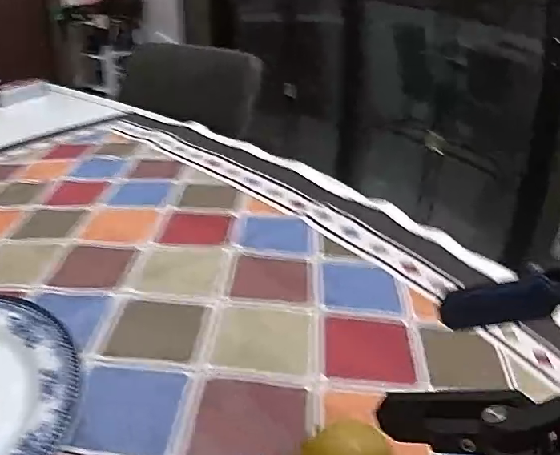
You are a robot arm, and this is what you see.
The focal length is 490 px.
depth of the point at (315,352)	32.4 cm
spatial distance the point at (460,143) to the point at (26,70)	198.8 cm
Distance (the point at (18,60), the point at (315,352))	239.0 cm
the point at (425,400) depth (from camera)	13.9 cm
the point at (6,122) z-depth	82.2 cm
viewer distance to the point at (18,60)	211.9 cm
